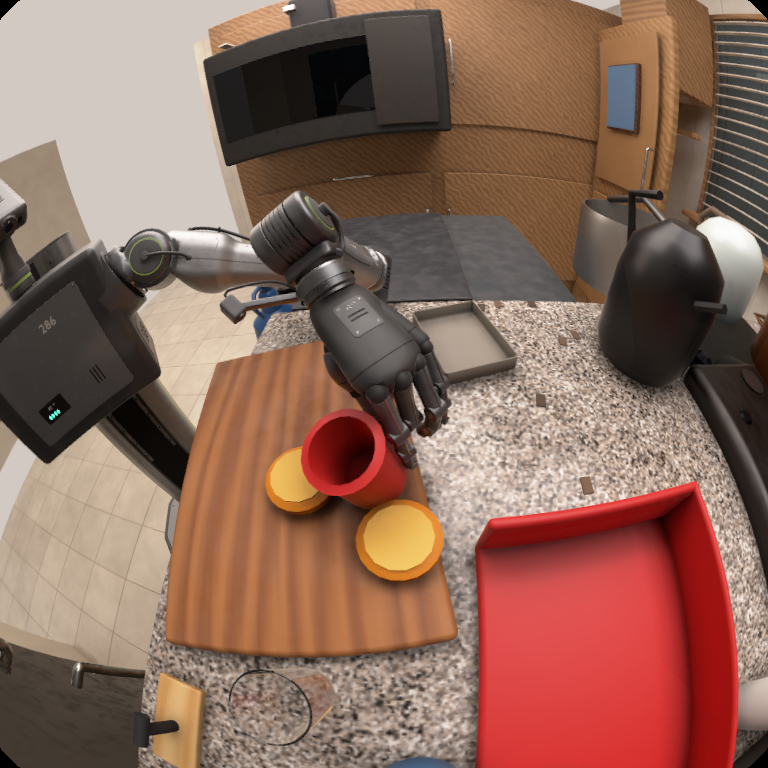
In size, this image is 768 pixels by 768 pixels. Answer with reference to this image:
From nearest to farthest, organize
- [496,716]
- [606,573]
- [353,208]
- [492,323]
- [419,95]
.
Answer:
[496,716] < [606,573] < [492,323] < [419,95] < [353,208]

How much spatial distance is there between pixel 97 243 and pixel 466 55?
201.1 cm

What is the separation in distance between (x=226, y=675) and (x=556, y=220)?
8.304 ft

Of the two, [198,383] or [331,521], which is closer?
[331,521]

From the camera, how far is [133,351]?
1.504ft

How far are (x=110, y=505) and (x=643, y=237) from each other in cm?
240.3

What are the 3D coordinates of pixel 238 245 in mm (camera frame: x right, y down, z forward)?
(-262, -250, 498)

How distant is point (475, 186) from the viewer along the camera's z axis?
1.70 meters

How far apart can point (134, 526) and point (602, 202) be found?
2373 mm

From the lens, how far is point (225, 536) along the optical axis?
32.6 cm

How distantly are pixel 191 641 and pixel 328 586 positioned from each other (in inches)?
7.30

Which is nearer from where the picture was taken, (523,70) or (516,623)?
(516,623)

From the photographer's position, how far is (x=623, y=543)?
0.26 m

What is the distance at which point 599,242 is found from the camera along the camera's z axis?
55.6 centimetres

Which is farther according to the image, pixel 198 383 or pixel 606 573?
pixel 198 383

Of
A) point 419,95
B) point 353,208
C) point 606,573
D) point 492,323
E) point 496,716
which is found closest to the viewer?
point 496,716

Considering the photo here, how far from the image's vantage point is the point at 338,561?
0.30 meters

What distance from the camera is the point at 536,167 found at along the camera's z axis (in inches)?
61.16

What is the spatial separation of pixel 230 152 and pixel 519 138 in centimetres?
167.9

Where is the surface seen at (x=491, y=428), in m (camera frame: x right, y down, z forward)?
(0.149, 0.062, 0.424)

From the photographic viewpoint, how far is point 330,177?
172.3 cm

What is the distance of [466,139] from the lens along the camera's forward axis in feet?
4.90

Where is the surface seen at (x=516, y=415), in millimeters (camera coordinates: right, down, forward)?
(192, 46, 434)
